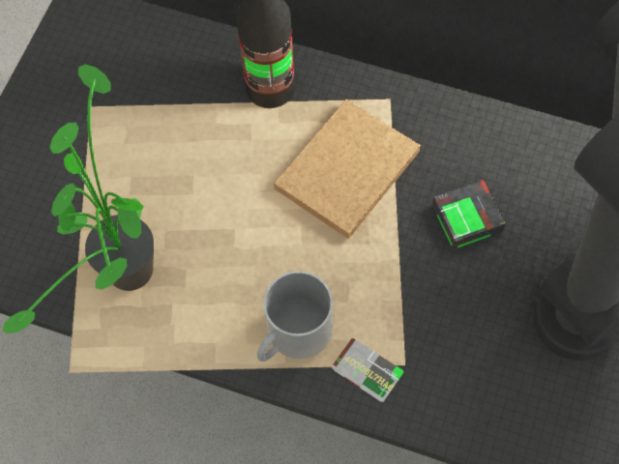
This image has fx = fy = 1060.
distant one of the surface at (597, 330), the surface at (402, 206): surface at (402, 206)
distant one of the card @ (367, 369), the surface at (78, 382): surface at (78, 382)
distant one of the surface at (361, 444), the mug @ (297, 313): surface at (361, 444)
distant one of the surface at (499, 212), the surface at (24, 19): surface at (24, 19)
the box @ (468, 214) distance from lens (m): 1.52
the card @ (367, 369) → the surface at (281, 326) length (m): 0.13
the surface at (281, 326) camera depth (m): 1.47
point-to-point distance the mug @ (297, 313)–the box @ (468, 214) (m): 0.28
